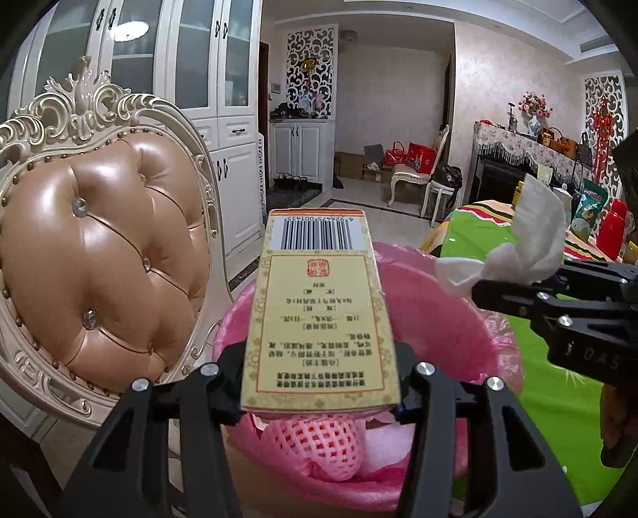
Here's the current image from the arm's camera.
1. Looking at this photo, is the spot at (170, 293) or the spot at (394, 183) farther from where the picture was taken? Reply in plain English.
In terms of distance to the camera, between the spot at (170, 293) and the spot at (394, 183) the larger belongs to the spot at (394, 183).
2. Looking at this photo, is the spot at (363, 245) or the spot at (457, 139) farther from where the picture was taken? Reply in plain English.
In terms of distance to the camera, between the spot at (363, 245) and the spot at (457, 139) the larger belongs to the spot at (457, 139).
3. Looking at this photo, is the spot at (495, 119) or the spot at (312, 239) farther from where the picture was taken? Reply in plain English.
In terms of distance to the camera, between the spot at (495, 119) and the spot at (312, 239) the larger belongs to the spot at (495, 119).
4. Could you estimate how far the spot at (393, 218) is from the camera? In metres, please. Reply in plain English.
The camera depth at the spot at (393, 218) is 2.52m.
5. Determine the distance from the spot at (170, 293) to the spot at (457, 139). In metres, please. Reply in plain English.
Between the spot at (170, 293) and the spot at (457, 139), the distance is 2.86m.
